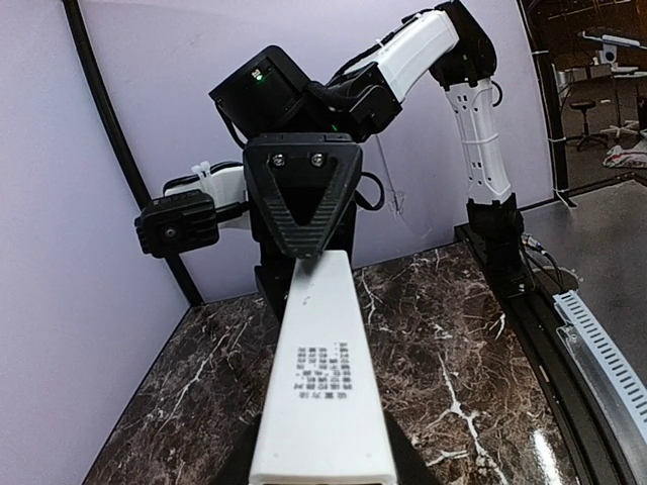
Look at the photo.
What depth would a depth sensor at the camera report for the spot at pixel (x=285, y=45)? Estimated at 65.2 cm.
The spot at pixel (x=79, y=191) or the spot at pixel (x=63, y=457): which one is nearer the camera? The spot at pixel (x=63, y=457) is nearer the lens.
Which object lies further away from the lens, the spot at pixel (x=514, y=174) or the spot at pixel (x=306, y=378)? The spot at pixel (x=514, y=174).
